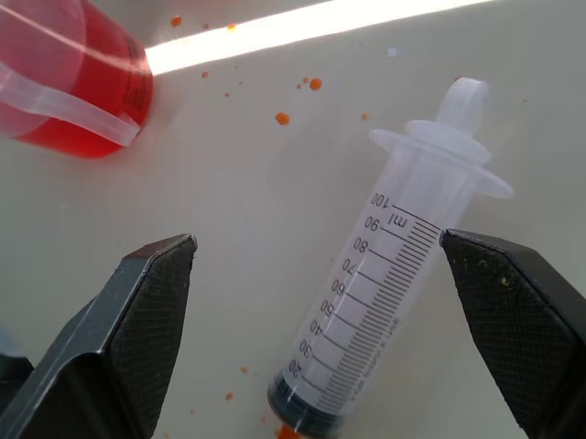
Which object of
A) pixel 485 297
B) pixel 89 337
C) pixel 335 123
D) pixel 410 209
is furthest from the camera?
pixel 335 123

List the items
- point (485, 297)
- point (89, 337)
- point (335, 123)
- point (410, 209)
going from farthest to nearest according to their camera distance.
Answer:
point (335, 123) > point (410, 209) > point (485, 297) > point (89, 337)

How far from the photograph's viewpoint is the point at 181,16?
221 mm

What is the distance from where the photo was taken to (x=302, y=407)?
5.73 inches

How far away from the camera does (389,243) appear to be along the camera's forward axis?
0.134m

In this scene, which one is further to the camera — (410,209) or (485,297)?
(410,209)

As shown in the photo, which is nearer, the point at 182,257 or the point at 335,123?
the point at 182,257

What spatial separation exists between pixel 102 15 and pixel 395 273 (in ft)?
0.641

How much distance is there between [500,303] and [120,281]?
7.7cm

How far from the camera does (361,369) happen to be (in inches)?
5.60

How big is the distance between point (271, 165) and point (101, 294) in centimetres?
12.9

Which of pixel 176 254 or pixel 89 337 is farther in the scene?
pixel 176 254

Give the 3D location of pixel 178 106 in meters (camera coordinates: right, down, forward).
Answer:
(-0.066, -0.067, 0.214)

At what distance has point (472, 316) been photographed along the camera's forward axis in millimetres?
86

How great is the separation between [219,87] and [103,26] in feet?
0.210

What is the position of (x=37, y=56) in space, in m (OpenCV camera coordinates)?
(-0.110, -0.071, 0.155)

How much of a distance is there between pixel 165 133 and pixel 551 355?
0.208 m

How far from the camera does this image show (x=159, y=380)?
7.1cm

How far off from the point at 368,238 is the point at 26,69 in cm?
16.2

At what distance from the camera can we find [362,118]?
0.557ft

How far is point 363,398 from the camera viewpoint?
160 millimetres

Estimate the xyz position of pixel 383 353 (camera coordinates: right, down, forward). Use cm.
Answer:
(3.8, 5.4, 14.4)

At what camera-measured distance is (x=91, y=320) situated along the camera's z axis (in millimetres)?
61
